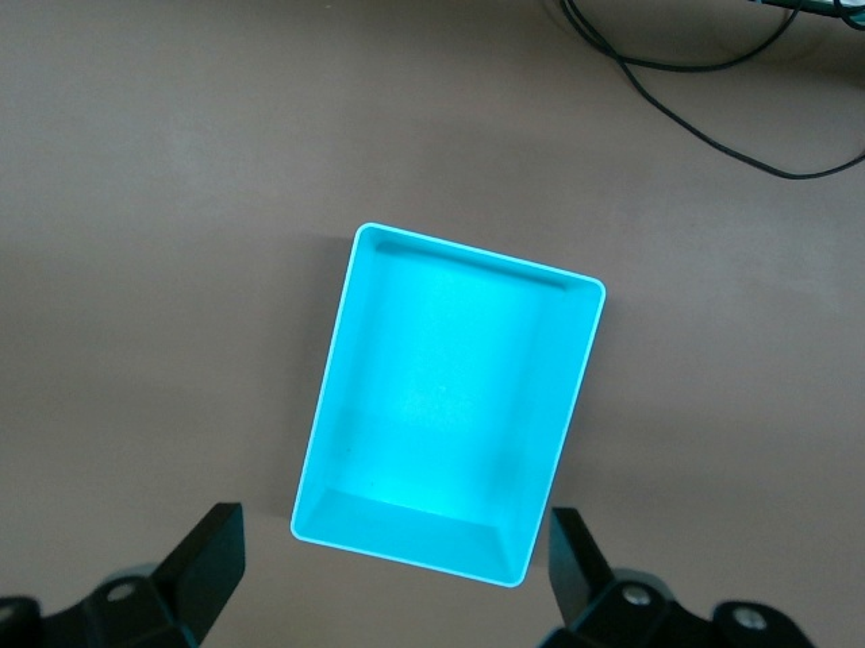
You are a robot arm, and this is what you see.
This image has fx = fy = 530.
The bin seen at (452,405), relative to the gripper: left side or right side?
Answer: Right.
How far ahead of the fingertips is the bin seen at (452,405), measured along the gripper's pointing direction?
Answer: ~434 millimeters.
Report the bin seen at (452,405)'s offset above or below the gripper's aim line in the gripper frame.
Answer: 83 millimeters down.
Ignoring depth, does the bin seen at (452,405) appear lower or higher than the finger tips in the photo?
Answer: Higher.
